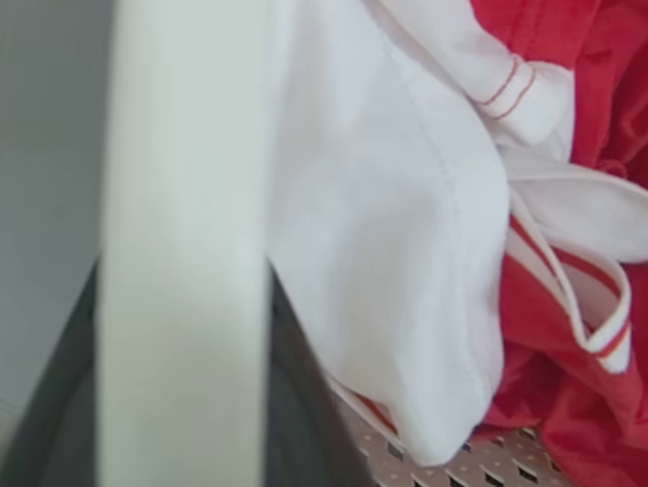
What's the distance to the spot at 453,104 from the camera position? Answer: About 16.5 centimetres from the camera.
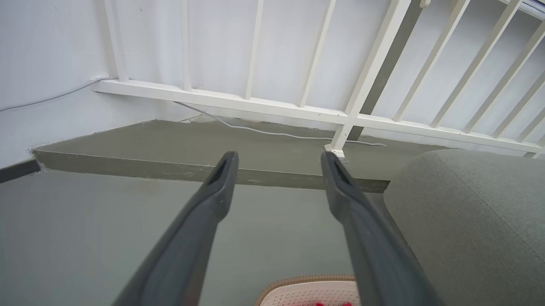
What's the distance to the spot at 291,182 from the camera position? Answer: About 73.8 centimetres from the camera.
